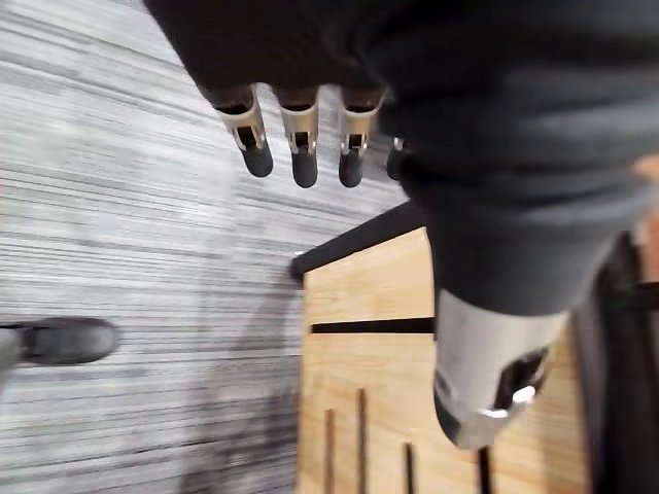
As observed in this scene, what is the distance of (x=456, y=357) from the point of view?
8.1cm

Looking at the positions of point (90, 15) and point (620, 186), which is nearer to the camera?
point (620, 186)

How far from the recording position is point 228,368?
0.629m

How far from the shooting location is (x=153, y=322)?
585mm

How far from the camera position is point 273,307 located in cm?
69.4

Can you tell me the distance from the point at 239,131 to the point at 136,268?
56.8 cm

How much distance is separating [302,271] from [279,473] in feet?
1.363

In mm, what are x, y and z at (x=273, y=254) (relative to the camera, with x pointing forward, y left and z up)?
(720, 150, 4)

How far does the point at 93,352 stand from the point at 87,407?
92mm

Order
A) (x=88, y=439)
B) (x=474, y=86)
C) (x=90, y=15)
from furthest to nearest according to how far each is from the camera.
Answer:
(x=90, y=15) > (x=88, y=439) > (x=474, y=86)

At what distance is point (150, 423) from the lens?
1.820 ft

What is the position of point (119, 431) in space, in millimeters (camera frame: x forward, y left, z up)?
(534, 374, -300)

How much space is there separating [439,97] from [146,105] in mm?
823

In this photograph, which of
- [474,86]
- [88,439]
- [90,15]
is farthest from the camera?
[90,15]

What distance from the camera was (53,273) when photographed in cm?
53.2

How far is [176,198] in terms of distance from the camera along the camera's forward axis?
0.656 meters

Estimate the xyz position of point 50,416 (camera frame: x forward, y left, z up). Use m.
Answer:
(0.496, 0.461, -0.256)

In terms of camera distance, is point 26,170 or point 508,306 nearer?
point 508,306

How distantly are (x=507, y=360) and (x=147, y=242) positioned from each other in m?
0.677

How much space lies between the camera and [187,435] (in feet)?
1.895

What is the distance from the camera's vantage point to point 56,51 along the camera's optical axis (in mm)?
632

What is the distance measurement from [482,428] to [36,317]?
68.6cm
